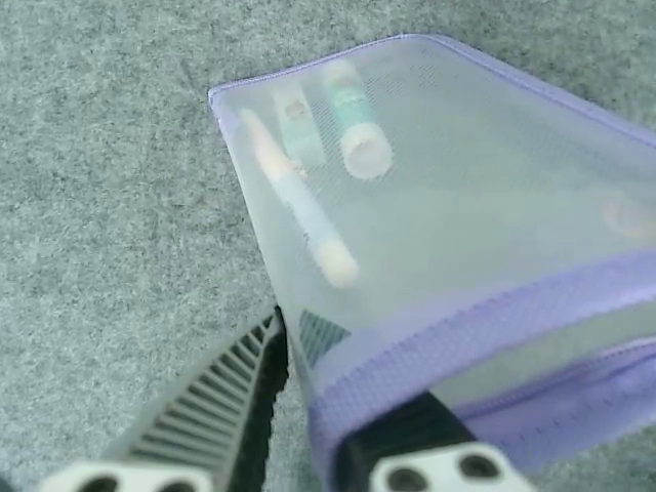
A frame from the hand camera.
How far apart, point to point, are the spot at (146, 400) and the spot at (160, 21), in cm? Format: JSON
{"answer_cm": 20.7}

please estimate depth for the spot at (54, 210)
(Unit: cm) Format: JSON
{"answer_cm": 25.2}

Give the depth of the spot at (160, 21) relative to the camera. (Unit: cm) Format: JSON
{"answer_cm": 25.1}

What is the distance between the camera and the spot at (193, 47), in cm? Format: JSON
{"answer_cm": 25.2}

